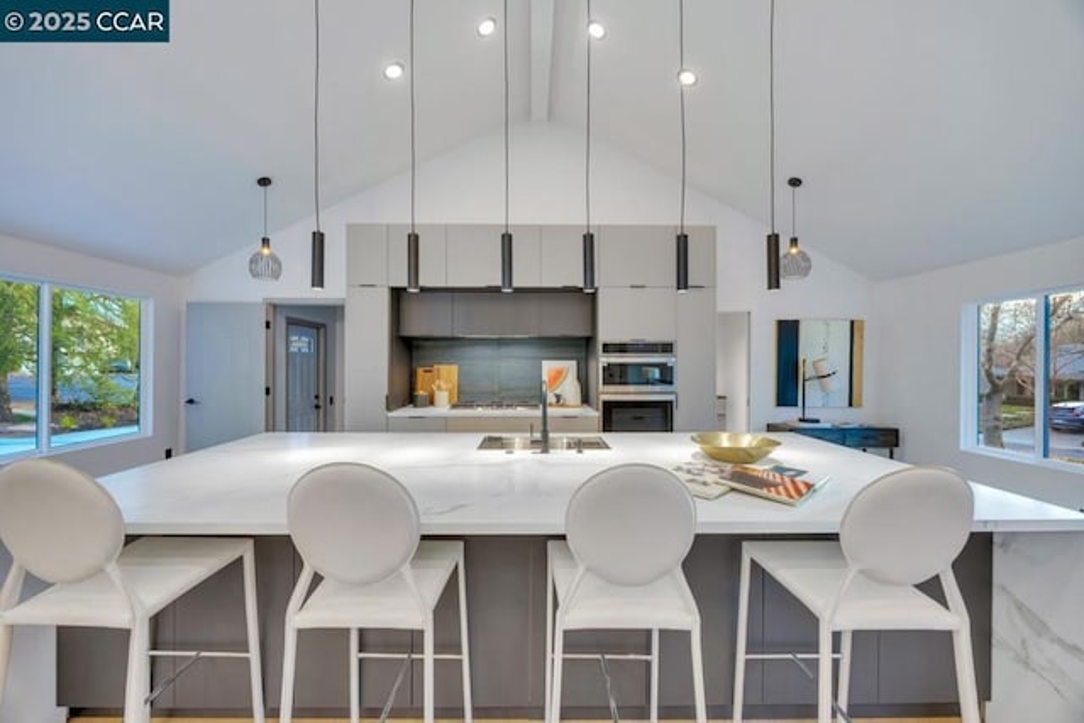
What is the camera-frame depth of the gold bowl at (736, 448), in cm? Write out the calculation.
Edges: (692, 439), (780, 445)
Physical size across the line of sight ≈ 36.0 cm
Size in the image = √((780 − 692)² + (445 − 439)²) = 88 px
Focal length ≈ 500 px
Depth = focal length × physical size / size in the image = 500 × 36.0 / 88 = 204.5 cm
